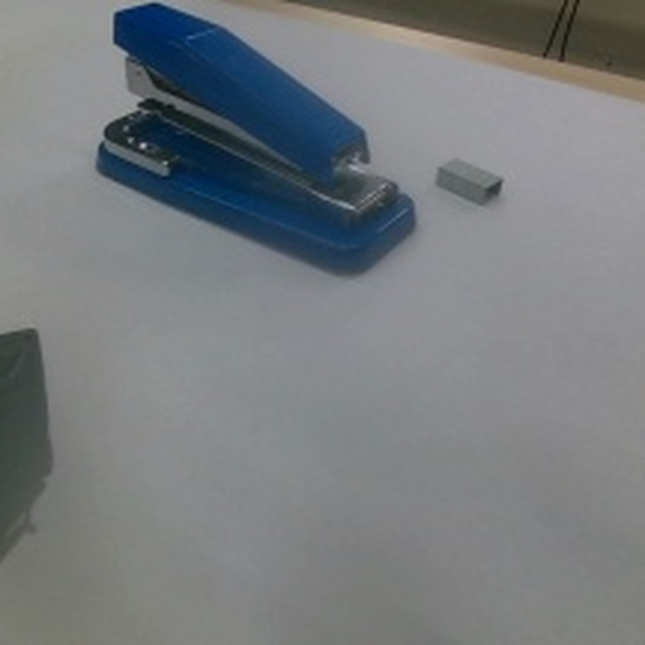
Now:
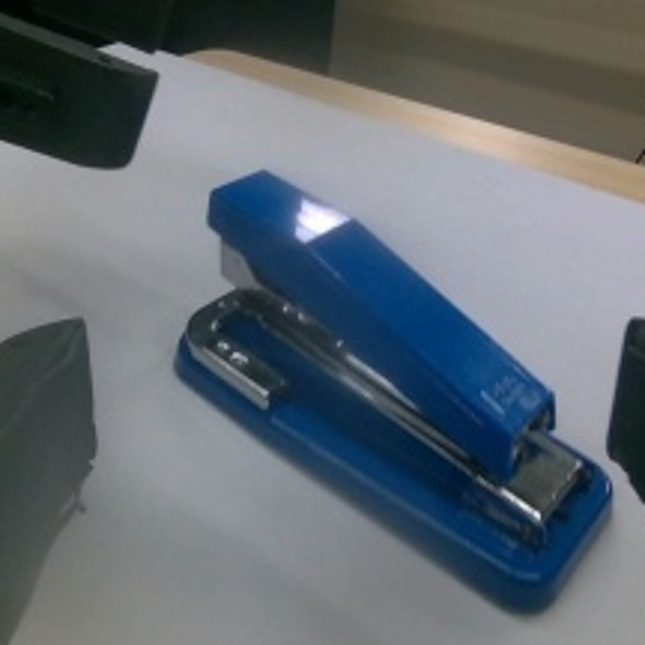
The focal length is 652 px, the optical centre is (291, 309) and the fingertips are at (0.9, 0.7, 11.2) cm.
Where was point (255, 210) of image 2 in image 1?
[149, 25]
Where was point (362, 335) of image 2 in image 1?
[224, 98]
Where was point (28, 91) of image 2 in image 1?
out of view
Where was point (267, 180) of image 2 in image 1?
[160, 9]
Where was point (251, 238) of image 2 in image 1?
[147, 48]
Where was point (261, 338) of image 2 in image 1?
[163, 132]
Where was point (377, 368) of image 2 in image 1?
[238, 124]
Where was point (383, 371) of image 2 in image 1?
[242, 125]
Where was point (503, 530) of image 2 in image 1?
[331, 222]
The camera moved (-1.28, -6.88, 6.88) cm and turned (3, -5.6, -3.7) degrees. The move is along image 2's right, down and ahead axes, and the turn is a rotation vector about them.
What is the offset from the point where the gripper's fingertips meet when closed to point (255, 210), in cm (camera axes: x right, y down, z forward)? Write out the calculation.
Same point in image 1: (149, 25)
Lens distortion: small
Without the rotation = (149, 25) rotated by (-3, 5.6, 3.7) degrees = (234, 62)
Parallax in y = 62 - 210 = -148 px
Pixels from centre = 62 - 309 = -247 px
Depth = (focal length · move down - pixels from centre · move ahead) / parallax = (652 · (-6.88) - (-247) · 6.88) / (-148) = (-4485.76 - (-1699.36)) / (-148) = -2786.4 / (-148) = 18.8 cm
Right of the camera = (x - centre x) · depth / focal length = (255 - 291) · 18.8 / 652 = -1.0 cm
Down from the camera = (y - centre y) · depth / focal length = (210 - 309) · 18.8 / 652 = -2.9 cm
From the fingertips = (right, down, depth) - fingertips = (-1.0, -2.9, 18.8) - (0.9, 0.7, 11.2) = (-1.9, -3.6, 7.6) cm
Would closing now pinch that exact spot? no
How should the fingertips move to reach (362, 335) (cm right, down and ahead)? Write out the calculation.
Same point in image 1: (224, 98)
Lens distortion: small
Without the rotation = (224, 98) rotated by (-3, 5.6, 3.7) degrees = (301, 134)
Parallax in y = 134 - 335 = -201 px
Pixels from centre = 134 - 309 = -175 px
Depth = (focal length · move down - pixels from centre · move ahead) / parallax = (652 · (-6.88) - (-175) · 6.88) / (-201) = (-4485.76 - (-1204)) / (-201) = -3281.76 / (-201) = 16.3 cm
Right of the camera = (x - centre x) · depth / focal length = (362 - 291) · 16.3 / 652 = 1.8 cm
Down from the camera = (y - centre y) · depth / focal length = (335 - 309) · 16.3 / 652 = 0.7 cm
From the fingertips = (right, down, depth) - fingertips = (1.8, 0.7, 16.3) - (0.9, 0.7, 11.2) = (0.9, 0.0, 5.1) cm
Would closing now pinch that exact spot? no
